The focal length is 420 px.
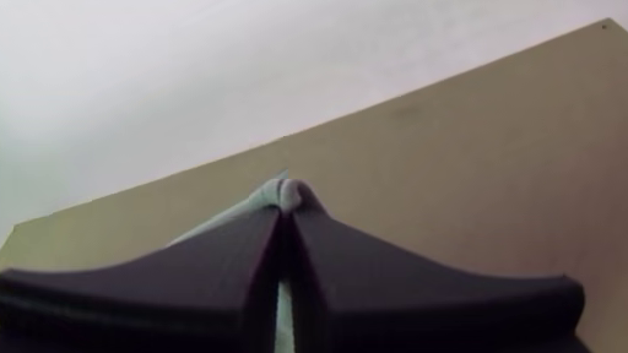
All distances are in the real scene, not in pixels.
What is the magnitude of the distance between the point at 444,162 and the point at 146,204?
0.445 meters

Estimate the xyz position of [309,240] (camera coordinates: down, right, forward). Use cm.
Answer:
(1.2, -0.1, 7.5)

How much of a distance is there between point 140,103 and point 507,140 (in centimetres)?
51.1

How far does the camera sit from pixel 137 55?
1.800ft

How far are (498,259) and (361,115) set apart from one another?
0.286 m

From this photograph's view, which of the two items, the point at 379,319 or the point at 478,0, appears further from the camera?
the point at 478,0

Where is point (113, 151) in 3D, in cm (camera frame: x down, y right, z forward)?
(-3.5, -34.4, 66.9)

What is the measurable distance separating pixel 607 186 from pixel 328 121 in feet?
1.198

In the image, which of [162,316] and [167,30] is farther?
[167,30]

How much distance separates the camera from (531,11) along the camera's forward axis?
0.477 meters

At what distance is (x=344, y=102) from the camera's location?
58.0 cm

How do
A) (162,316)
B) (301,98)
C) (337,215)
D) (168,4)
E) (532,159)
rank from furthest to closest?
(301,98) > (168,4) > (337,215) > (532,159) > (162,316)

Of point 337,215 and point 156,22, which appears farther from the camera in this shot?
point 156,22

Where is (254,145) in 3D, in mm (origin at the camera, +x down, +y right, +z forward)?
(-47, -90, 638)

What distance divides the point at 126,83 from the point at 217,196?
22.7cm

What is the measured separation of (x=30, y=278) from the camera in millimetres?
39

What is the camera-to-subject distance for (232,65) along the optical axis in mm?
554

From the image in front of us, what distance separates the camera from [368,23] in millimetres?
505

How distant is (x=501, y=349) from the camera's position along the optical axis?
4.4 cm

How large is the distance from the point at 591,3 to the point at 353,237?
0.592 meters

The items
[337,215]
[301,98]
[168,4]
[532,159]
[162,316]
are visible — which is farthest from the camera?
[301,98]

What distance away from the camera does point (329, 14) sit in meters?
0.499

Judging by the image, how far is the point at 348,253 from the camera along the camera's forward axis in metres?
0.067
